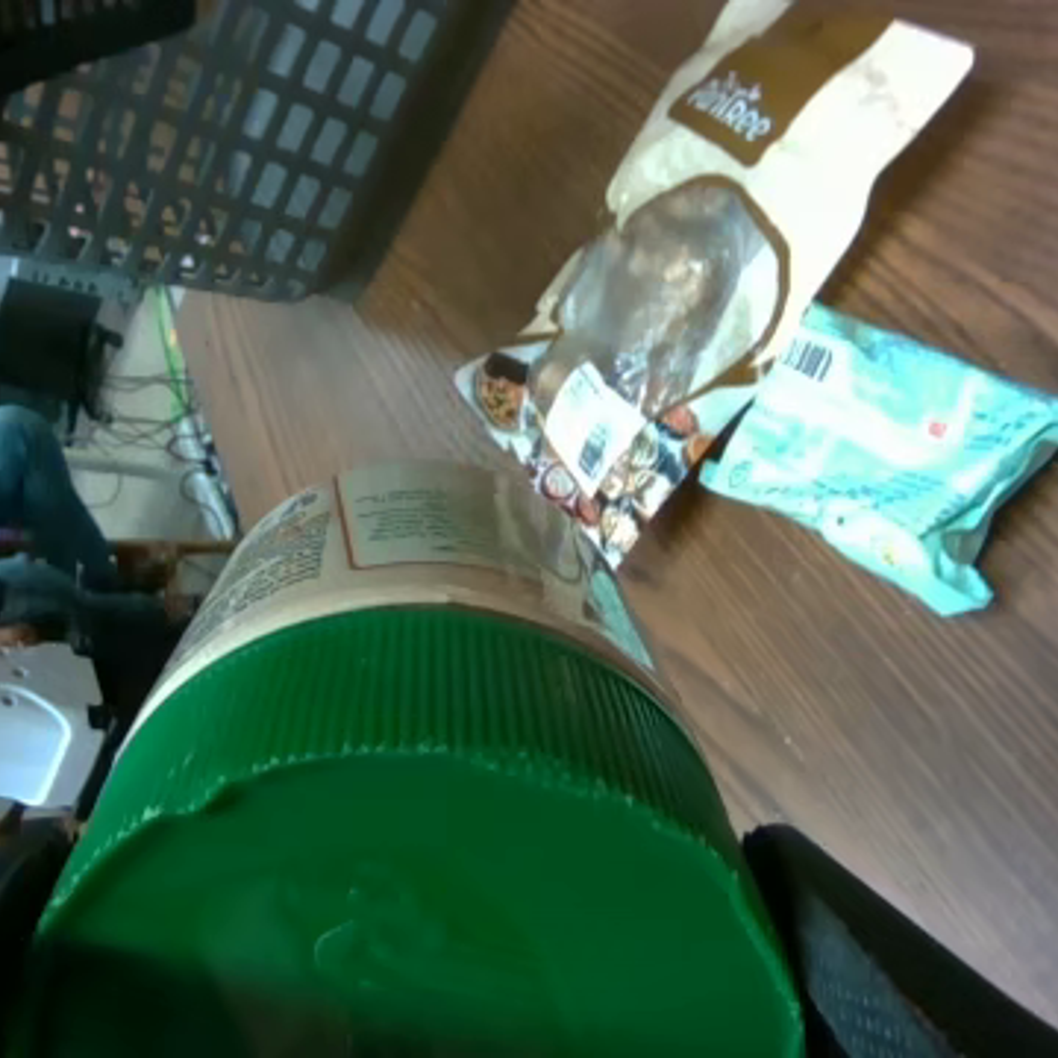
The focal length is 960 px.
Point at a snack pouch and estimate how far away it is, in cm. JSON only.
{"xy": [803, 98], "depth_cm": 33.7}
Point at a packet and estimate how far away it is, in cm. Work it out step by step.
Pixel: (889, 442)
Edges: (854, 560), (962, 361)
Size in the image = sqrt((962 - 854)^2 + (560 - 361)^2) = 226 px
Physical size ≈ 6.9 cm
Depth = focal length * physical size / size in the image = 960 * 6.9 / 226 = 29.3 cm
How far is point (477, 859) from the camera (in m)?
0.07
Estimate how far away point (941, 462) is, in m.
0.29
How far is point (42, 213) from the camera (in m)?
0.51
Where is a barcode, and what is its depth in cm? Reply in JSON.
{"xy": [809, 354], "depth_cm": 33.6}
